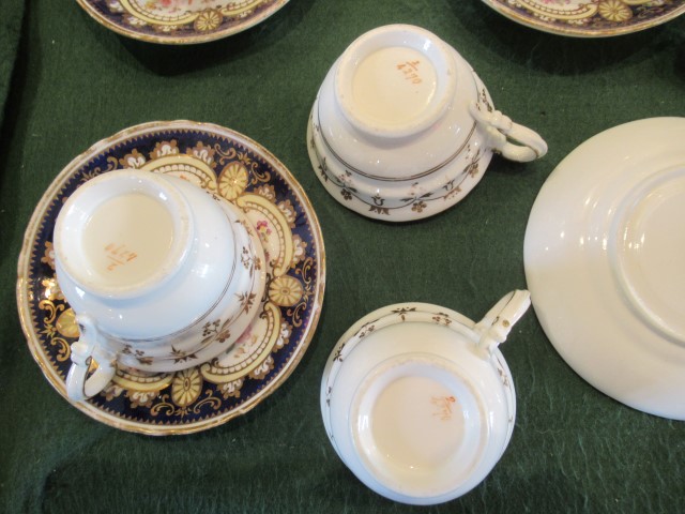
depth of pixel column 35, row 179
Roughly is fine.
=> 39 centimeters
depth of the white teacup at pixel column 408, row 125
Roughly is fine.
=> 30 centimeters
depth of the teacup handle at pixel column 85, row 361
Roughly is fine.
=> 29 centimeters
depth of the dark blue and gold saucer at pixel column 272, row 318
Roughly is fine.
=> 34 centimeters
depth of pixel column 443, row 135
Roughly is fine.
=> 31 centimeters
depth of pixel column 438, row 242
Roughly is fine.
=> 37 centimeters
